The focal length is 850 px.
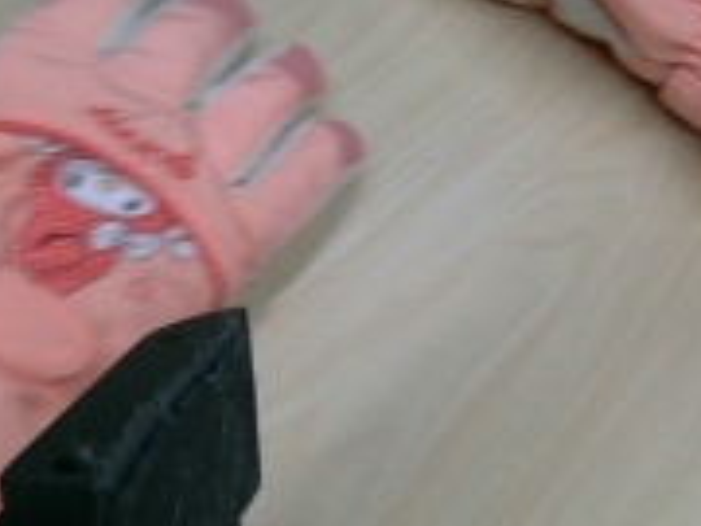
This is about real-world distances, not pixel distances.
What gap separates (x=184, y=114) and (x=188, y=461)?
202 millimetres

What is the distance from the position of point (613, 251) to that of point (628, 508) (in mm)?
95

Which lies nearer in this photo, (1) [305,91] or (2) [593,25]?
(1) [305,91]

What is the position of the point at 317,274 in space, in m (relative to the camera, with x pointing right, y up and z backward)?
(-0.010, -0.004, -0.287)

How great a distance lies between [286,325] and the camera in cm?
27.7

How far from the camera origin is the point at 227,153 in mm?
273

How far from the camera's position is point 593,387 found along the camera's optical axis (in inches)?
10.62

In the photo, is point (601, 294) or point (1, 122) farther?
point (601, 294)

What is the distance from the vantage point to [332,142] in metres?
0.289

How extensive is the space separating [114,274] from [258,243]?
0.044m

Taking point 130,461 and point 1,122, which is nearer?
point 130,461

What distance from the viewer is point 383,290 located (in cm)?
28.5

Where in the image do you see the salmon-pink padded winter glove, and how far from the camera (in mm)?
(33, 231), 246 mm

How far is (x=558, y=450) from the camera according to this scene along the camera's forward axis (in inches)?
10.19

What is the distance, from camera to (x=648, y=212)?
307 mm

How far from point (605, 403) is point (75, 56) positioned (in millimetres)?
195

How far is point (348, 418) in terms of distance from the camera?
26.2cm

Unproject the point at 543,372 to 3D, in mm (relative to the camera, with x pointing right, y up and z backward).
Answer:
(64, -36, -272)
